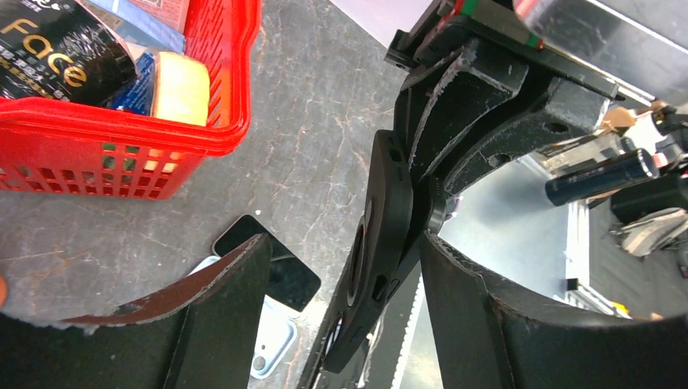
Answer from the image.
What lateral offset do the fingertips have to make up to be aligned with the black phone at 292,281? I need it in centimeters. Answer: Left by 7.4cm
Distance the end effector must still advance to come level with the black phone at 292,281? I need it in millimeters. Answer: 130mm
